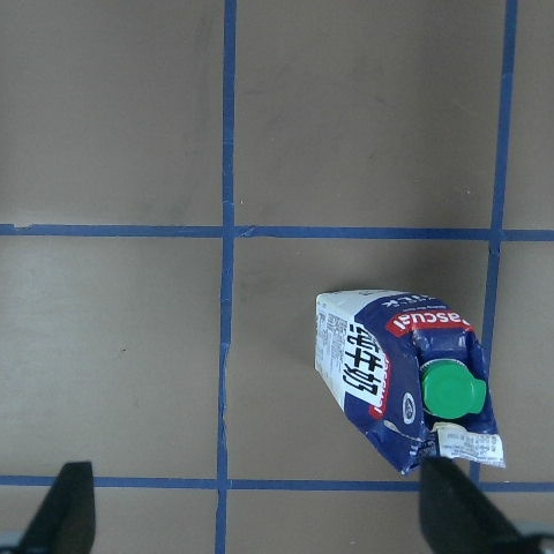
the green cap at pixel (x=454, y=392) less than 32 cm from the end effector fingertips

yep

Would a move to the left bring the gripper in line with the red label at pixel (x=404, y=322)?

nope

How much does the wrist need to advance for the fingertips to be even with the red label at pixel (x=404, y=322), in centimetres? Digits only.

16.4

